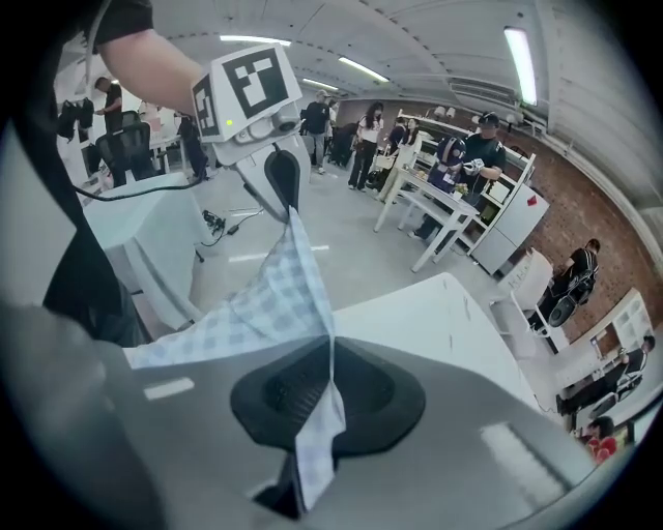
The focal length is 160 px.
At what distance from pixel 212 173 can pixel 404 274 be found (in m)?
3.56

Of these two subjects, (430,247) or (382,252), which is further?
(382,252)

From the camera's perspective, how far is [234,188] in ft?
6.34

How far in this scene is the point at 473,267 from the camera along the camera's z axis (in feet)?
6.74

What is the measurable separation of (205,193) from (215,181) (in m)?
0.49

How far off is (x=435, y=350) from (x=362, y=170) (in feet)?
10.47

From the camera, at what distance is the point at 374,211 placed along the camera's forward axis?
7.840ft

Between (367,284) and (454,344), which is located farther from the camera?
(367,284)

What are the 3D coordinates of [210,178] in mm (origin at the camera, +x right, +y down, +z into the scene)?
(-2142, -1411, 2060)

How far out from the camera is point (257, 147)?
13.1 centimetres

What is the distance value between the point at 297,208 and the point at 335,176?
11.891 feet

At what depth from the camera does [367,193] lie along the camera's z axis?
296.9 centimetres

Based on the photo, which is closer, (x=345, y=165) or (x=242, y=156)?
(x=242, y=156)

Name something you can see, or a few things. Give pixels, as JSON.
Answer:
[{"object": "shirt", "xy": [269, 300]}]

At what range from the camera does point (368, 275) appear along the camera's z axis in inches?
52.87

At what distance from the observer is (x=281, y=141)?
14.8cm

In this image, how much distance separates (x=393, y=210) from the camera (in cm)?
264.0

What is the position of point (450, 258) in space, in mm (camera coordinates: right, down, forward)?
(1694, -36, 2010)
